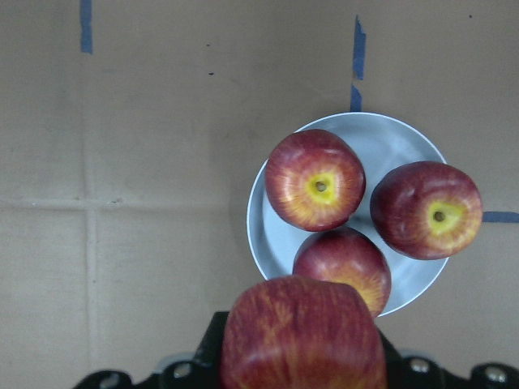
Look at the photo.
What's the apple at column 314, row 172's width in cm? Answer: ~7.4 centimetres.
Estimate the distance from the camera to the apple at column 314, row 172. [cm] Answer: ~26.6 centimetres.
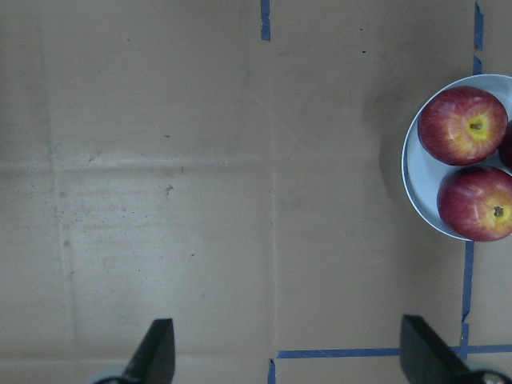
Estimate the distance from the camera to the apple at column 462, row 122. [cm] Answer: ~34.9 centimetres.
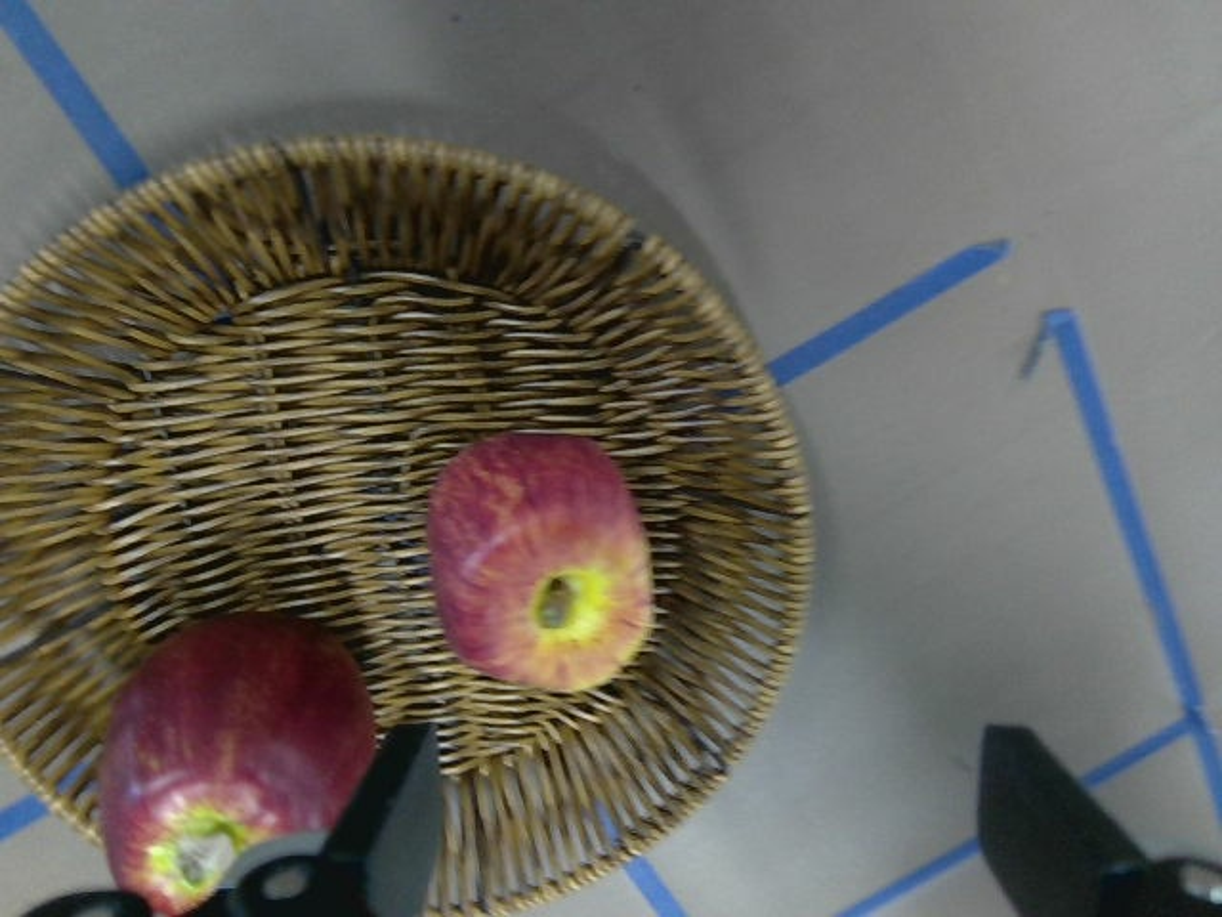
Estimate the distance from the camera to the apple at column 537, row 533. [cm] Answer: ~22.4 centimetres.
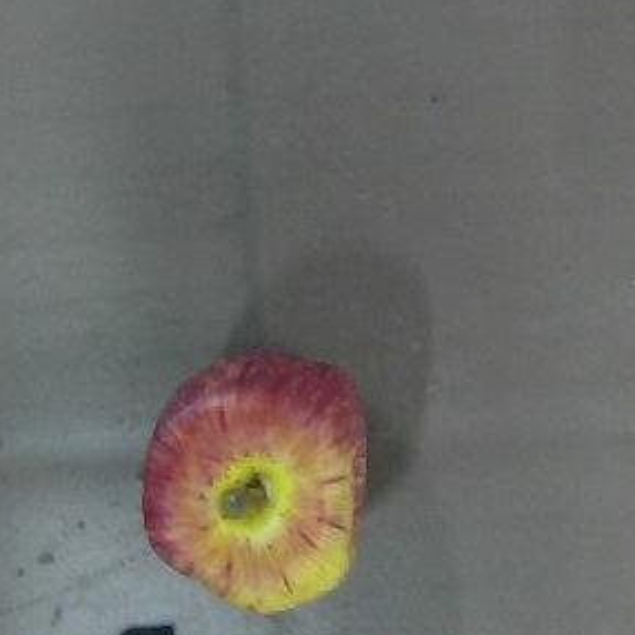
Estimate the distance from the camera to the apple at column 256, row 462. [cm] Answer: ~27.3 centimetres.
